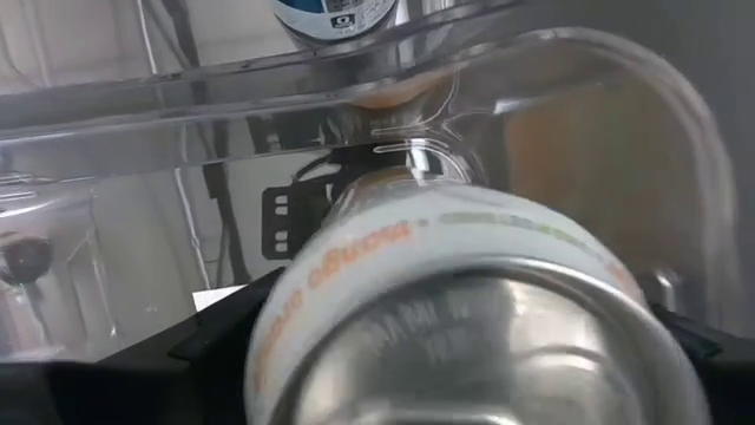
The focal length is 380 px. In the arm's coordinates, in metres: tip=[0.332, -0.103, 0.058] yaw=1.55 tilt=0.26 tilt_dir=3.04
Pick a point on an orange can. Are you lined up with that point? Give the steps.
Orange can: pixel (448, 294)
Where the gripper would land: (416, 279)
Error right in the picture ≈ -0.001 m
Error up in the picture ≈ 0.011 m, ignoring height (the point only appears below the landing spot because of the viewpoint)
Picture right, in the arm's axes = (cos(yaw), sin(yaw)) = (cos(1.55), sin(1.55)) = (0.021, 1.000)
Picture up, in the arm's axes = (-sin(yaw), cos(yaw)) = (-1.000, 0.021)
Move = error right · picture right + error up · picture up = -0.001 · (0.021, 1.000) + 0.011 · (-1.000, 0.021) = (-0.011, -0.001) m
Goal = tip + move = (0.332, -0.103) + (-0.011, -0.001) = (0.321, -0.104) m
Length of the move = √((-0.011)² + (-0.001)²) = 0.011 m
Lined up (within 0.02 m)? 0.011 < 0.02, so yes
